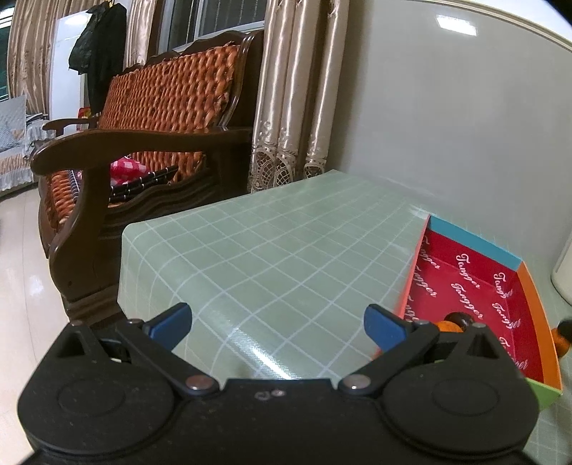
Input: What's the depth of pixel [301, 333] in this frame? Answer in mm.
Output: roughly 204 mm
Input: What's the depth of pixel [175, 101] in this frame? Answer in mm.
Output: roughly 829 mm
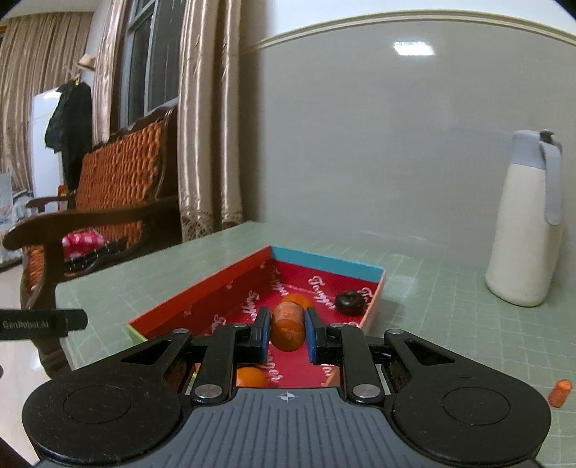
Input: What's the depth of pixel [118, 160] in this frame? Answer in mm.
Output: roughly 1044 mm
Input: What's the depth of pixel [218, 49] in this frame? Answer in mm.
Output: roughly 601 mm
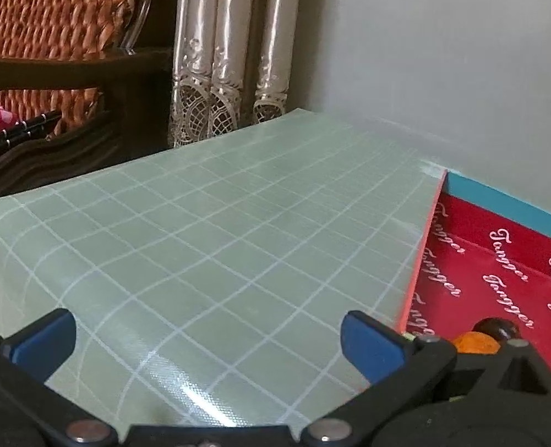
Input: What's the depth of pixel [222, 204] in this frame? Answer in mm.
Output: roughly 349 mm
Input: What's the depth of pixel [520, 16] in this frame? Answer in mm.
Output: roughly 469 mm
